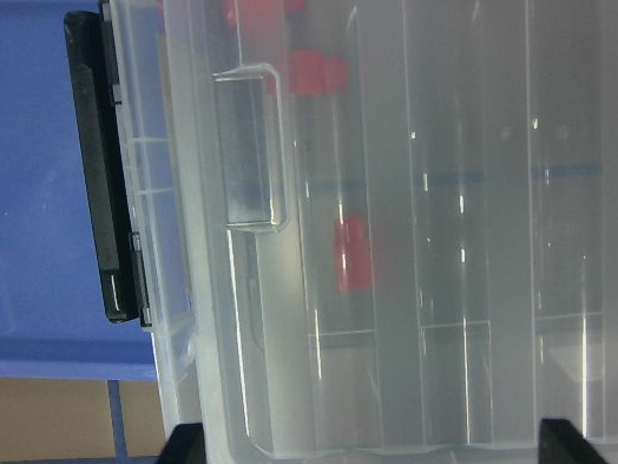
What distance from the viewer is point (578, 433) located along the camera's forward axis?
129mm

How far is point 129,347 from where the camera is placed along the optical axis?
47.1 centimetres

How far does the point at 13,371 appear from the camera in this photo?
463mm

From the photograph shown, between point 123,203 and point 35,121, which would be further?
point 35,121

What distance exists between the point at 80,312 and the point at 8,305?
63 mm

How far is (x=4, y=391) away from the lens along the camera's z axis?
0.492 m

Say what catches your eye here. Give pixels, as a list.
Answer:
- red block (353, 254)

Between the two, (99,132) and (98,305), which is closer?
(99,132)

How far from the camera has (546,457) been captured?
0.139m

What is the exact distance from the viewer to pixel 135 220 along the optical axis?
299mm

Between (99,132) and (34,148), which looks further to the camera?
(34,148)

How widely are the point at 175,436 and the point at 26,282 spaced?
398 millimetres

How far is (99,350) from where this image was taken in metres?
0.471

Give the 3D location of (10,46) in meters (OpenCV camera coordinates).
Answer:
(-0.243, -0.150, 0.452)

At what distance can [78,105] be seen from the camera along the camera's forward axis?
0.309m

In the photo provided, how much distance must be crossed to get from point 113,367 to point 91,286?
0.072 metres

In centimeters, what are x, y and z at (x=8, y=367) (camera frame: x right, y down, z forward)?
(-25.0, 11.3, 46.3)

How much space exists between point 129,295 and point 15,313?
223 mm
